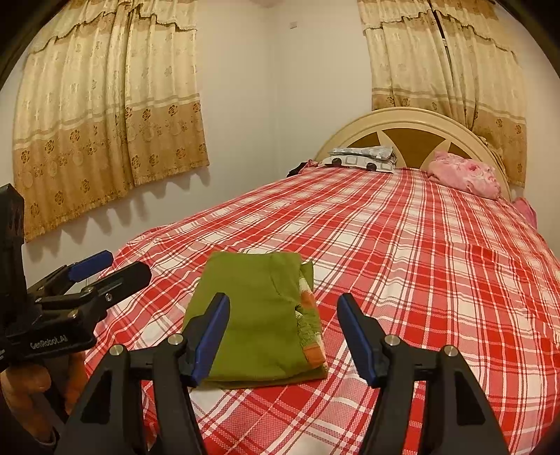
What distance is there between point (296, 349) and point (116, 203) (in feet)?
4.812

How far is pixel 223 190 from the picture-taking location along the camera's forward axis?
1.866 meters

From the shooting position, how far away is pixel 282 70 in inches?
70.79

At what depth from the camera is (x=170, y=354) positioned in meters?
0.069

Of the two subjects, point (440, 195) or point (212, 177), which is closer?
point (440, 195)

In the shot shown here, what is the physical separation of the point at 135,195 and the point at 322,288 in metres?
1.418

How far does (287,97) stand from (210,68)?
0.913 m

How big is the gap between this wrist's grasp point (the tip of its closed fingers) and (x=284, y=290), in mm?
214

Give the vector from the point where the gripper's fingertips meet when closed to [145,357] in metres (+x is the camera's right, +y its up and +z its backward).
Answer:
(-0.058, -0.012, 0.062)

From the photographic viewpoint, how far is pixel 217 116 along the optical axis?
5.119 ft

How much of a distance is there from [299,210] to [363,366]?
28.13 inches

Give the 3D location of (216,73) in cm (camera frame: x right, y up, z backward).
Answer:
(-57.3, 147.5, -138.8)

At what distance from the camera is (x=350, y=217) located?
2.192ft

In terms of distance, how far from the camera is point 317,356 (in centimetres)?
22.4

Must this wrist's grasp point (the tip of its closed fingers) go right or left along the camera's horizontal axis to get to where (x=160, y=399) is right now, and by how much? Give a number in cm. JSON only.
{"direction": "left", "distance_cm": 4.1}

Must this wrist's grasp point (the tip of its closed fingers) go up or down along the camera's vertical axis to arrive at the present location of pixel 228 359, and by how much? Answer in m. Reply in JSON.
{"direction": "down", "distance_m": 0.113}

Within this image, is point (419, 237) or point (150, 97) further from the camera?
point (150, 97)

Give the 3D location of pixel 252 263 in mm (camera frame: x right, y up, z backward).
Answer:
(-59, -42, -423)

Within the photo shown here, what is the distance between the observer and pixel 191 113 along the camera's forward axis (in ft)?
4.300

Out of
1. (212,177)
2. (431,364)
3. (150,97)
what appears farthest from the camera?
(212,177)

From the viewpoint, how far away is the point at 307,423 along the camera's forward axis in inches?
7.25

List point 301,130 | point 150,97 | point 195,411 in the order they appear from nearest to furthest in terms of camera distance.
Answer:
point 195,411, point 150,97, point 301,130

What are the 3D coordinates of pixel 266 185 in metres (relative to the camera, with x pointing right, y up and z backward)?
(-0.087, 0.322, -1.203)

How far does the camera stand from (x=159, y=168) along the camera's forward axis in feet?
4.137

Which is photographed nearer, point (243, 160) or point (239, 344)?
point (239, 344)

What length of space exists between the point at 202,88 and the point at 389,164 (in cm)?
161.1

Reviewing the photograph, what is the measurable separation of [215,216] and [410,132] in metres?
1.659
